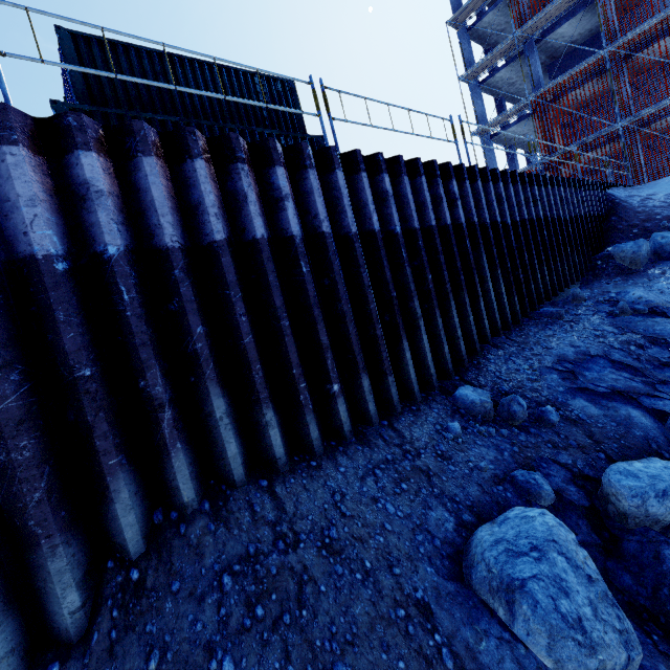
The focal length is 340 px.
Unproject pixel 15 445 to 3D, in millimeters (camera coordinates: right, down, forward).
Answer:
(-2424, 837, 2539)

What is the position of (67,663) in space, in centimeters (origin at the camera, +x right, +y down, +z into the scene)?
(-204, 250, 255)

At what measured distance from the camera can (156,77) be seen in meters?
8.40

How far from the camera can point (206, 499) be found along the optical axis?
11.0ft

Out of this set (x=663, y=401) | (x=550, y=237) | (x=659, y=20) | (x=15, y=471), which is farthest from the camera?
(x=659, y=20)

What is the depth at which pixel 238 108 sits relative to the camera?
960 centimetres

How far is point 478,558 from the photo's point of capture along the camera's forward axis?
3.13 metres

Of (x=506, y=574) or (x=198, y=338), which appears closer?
(x=506, y=574)

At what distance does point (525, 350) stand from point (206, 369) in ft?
19.7

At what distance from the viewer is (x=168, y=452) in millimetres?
3158

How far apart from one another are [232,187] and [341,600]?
4.34 metres

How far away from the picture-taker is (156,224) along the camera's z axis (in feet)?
10.9

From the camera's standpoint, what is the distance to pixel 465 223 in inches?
264

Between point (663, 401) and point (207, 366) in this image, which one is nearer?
point (207, 366)

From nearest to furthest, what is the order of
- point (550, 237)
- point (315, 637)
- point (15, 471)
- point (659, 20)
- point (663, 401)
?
1. point (15, 471)
2. point (315, 637)
3. point (663, 401)
4. point (550, 237)
5. point (659, 20)

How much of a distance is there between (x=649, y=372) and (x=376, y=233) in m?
5.50

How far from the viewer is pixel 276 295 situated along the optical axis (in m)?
4.00

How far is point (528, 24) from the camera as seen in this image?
67.6 feet

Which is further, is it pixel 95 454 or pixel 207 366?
pixel 207 366

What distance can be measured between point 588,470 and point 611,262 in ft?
31.3

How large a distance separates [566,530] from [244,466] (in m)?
3.14

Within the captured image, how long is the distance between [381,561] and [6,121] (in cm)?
502

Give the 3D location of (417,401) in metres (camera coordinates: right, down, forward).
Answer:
(1.31, 1.06, 5.32)
